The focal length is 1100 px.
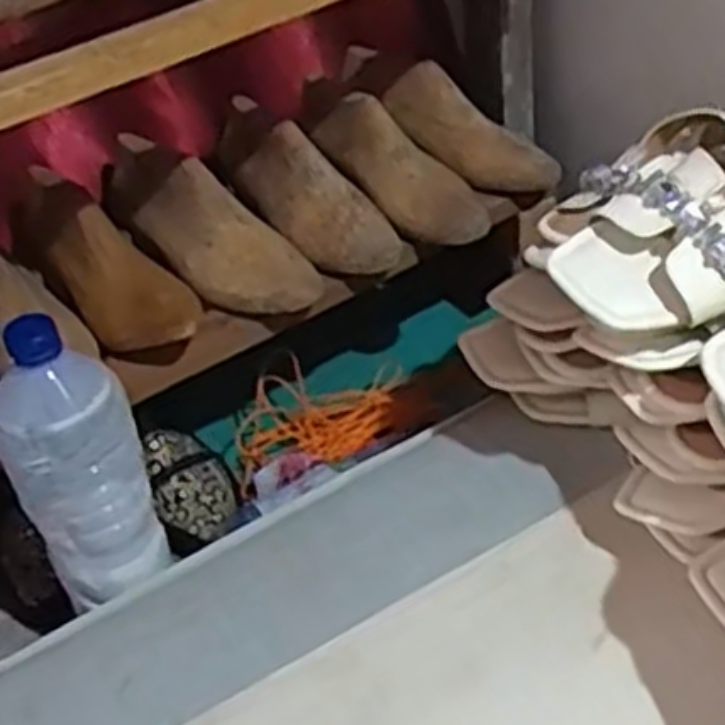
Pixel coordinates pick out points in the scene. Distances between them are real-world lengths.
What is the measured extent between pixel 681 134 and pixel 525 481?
0.879 feet

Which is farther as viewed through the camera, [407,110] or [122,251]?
[407,110]

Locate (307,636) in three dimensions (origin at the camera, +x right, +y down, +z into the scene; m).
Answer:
(-0.034, 0.169, 0.694)

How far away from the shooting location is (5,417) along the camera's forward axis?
700mm

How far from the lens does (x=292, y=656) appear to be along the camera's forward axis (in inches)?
27.12

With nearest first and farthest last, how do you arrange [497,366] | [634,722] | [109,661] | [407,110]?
1. [634,722]
2. [109,661]
3. [497,366]
4. [407,110]

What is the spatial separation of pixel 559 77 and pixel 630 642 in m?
0.558

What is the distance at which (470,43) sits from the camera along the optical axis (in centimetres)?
99.7

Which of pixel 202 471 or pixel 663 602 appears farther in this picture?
pixel 202 471

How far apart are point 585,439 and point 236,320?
27.9 centimetres

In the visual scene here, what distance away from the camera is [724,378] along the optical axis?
1.918 feet

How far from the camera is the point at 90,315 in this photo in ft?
2.885

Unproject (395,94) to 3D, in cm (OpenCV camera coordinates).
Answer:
(3.0, -24.2, 98.2)

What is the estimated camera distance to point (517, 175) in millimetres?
992

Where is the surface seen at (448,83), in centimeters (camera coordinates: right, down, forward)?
(7.6, -24.9, 97.1)

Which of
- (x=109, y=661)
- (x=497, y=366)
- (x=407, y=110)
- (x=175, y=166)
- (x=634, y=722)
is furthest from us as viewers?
(x=407, y=110)

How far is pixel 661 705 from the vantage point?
63.1 cm

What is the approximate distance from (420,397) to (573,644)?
0.379 metres

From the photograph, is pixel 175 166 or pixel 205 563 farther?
pixel 175 166

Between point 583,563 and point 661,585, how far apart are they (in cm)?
5.1

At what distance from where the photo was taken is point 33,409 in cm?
69.3

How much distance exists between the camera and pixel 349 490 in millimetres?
780

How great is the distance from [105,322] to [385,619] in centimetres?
33.6
